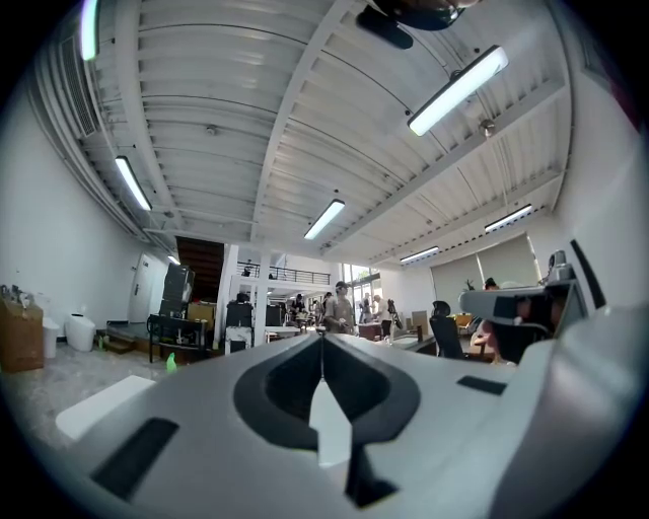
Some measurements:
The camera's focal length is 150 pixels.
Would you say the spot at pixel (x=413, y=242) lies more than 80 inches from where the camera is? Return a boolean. True
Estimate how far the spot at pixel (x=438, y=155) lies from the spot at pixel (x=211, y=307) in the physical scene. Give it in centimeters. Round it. Around 440 centimeters.
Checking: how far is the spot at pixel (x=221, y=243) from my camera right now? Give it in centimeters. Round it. Around 336 centimeters.
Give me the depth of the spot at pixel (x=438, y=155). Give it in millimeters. Around 1434 millimeters.
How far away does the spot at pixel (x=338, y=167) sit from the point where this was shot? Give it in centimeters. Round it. Around 176 centimeters.
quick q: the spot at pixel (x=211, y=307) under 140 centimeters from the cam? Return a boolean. False
